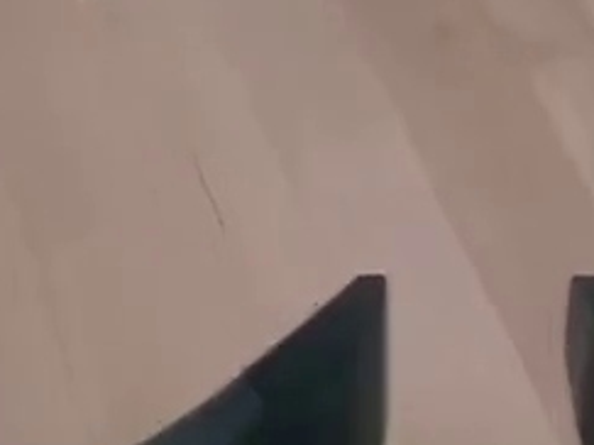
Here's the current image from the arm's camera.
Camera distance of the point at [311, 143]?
289 millimeters

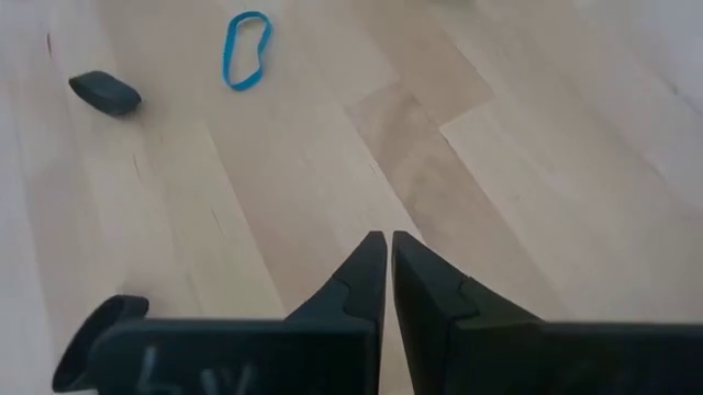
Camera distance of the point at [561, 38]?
251 millimeters

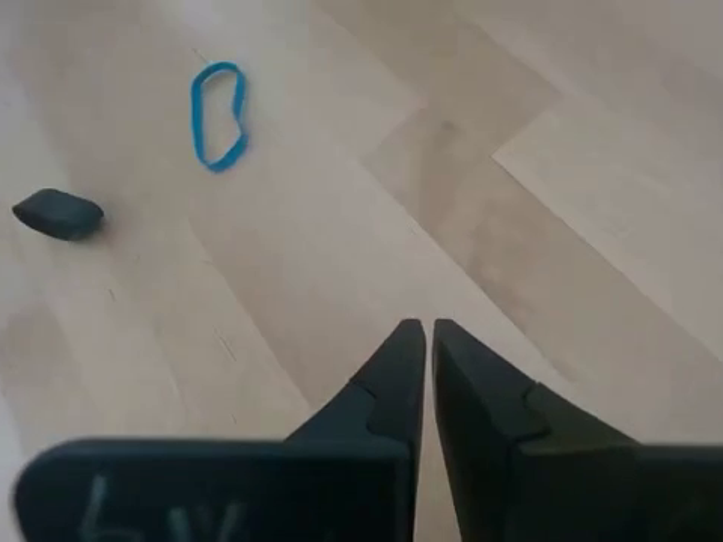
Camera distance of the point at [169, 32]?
330 millimeters

